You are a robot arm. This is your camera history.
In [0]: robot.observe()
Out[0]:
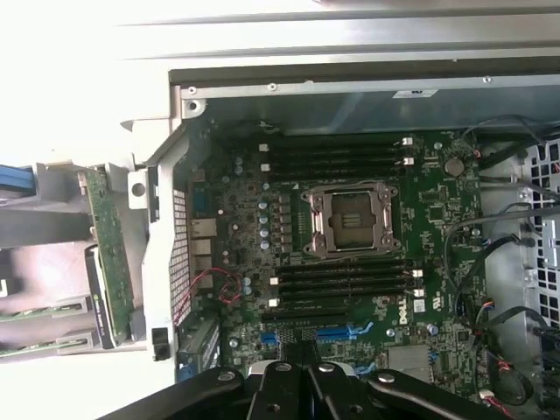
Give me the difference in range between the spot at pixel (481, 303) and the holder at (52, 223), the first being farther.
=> 0.048 m.
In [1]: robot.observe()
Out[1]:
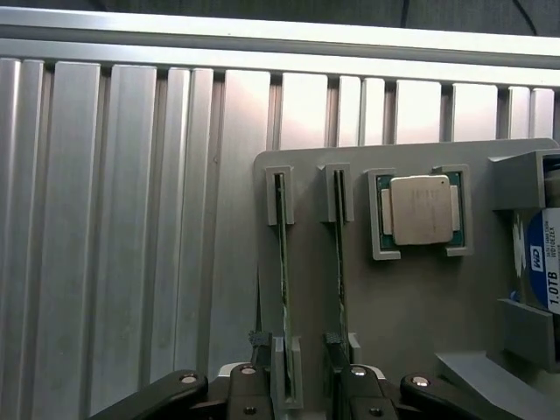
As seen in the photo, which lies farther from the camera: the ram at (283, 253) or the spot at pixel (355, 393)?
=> The ram at (283, 253).
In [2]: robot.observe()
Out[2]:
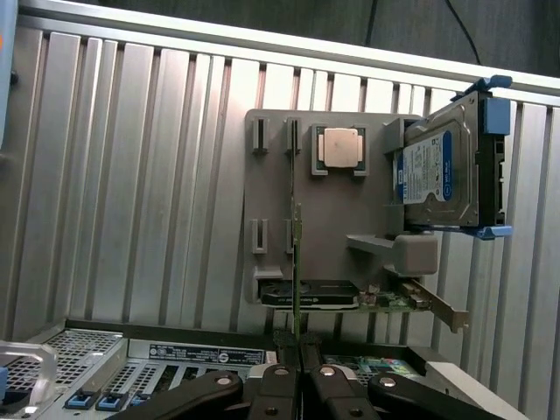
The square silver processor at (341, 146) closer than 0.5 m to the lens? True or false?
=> True.
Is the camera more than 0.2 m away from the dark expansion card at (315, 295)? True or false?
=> True.
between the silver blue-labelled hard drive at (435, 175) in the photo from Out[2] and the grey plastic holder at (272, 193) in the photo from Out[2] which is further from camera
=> The grey plastic holder.
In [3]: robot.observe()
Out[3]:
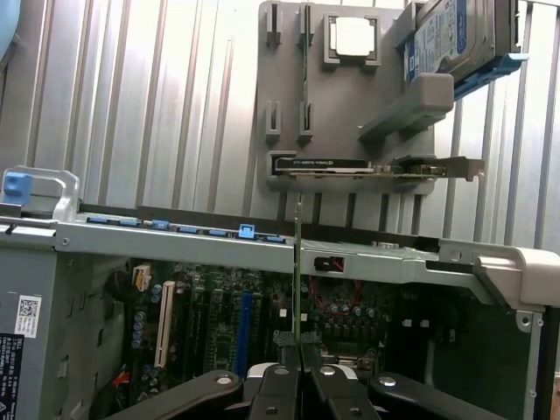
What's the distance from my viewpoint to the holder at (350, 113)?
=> 0.395 m.
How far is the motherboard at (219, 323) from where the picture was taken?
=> 0.367 m.
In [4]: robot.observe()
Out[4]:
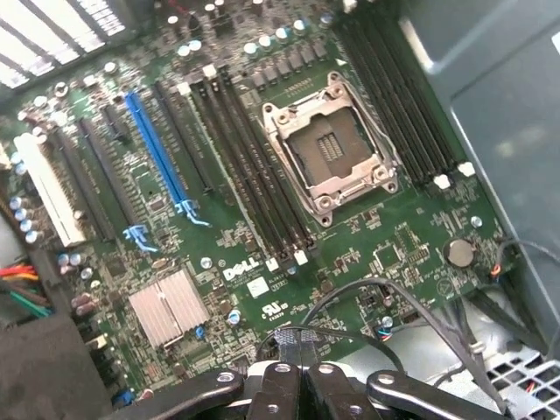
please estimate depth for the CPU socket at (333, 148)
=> 0.258 m.
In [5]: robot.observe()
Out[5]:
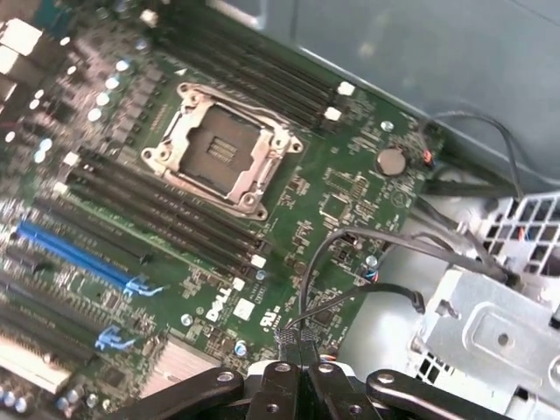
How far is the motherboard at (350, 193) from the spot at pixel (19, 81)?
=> 0.248 m.
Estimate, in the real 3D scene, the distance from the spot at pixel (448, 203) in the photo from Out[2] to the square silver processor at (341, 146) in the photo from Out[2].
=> 0.136 m.
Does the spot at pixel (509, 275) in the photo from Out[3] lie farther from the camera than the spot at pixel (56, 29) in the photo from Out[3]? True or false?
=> False.
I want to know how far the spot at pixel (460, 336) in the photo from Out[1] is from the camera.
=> 0.228 m.
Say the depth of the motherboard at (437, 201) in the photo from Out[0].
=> 0.366 m.
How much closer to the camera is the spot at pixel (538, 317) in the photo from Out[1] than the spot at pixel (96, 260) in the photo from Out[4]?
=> 0.056 m.
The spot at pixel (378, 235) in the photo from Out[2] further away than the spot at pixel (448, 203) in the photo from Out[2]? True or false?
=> True.
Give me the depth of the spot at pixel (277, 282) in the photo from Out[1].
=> 0.227 m.
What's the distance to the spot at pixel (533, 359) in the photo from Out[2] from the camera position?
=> 0.419 m.
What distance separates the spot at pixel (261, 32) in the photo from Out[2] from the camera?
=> 0.395 m.
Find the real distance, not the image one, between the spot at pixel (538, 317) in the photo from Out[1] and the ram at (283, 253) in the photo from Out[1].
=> 0.153 m.
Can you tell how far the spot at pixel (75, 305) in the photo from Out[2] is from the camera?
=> 0.371 m.
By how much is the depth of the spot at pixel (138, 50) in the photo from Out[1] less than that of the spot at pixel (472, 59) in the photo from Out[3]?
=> 0.038 m.
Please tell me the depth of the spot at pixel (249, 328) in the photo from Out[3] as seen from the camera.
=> 0.368 m.
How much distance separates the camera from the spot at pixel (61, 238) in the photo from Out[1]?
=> 0.234 m.
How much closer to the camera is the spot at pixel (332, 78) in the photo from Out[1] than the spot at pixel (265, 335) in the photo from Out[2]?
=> 0.135 m.
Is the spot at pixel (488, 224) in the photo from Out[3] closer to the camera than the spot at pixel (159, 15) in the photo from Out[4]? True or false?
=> False.
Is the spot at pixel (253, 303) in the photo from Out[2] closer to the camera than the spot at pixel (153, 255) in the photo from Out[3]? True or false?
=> False.
